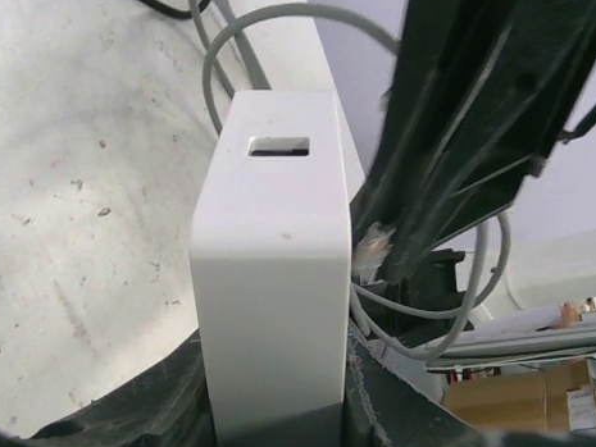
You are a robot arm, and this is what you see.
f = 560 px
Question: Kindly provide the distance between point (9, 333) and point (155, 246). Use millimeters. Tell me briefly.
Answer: The direct distance between point (9, 333) and point (155, 246) works out to 125 millimeters.

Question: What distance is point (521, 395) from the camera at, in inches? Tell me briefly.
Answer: Point (521, 395) lies at roughly 35.0 inches from the camera.

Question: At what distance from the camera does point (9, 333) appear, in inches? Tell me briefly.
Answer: From the lens, point (9, 333) is about 10.6 inches away.

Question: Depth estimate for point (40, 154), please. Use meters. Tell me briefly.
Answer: From where the picture was taken, point (40, 154) is about 0.310 meters away.

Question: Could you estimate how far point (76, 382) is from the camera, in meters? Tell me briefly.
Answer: Looking through the camera, point (76, 382) is about 0.297 meters away.

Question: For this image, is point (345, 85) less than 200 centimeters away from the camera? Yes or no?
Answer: Yes.

